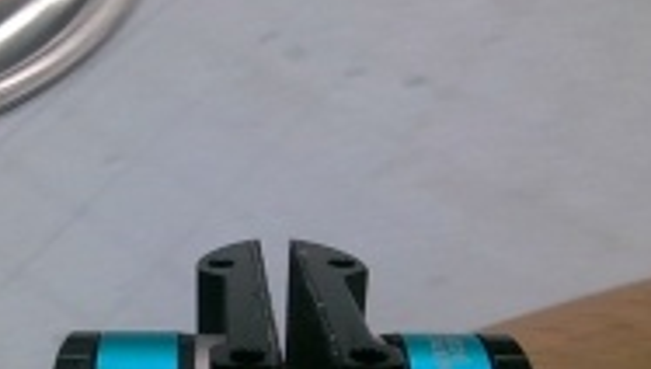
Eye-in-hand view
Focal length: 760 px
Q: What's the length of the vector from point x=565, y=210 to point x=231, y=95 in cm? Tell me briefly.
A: Approximately 8.0 centimeters.
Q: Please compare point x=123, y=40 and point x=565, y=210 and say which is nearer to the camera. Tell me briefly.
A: Point x=565, y=210 is nearer.
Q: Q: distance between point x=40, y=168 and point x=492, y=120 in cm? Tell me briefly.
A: Estimated: 10.6 centimeters.
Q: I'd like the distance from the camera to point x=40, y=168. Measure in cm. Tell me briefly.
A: Somewhere near 16.9 centimeters.
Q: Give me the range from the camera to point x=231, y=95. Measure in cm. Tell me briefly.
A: Approximately 18.8 centimeters.
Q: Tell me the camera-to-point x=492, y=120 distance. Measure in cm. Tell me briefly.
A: I'd say 18.7 centimeters.
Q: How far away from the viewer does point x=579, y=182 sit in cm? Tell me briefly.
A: Its depth is about 17.6 centimeters.
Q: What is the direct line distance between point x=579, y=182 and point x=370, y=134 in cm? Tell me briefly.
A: 4.6 centimeters
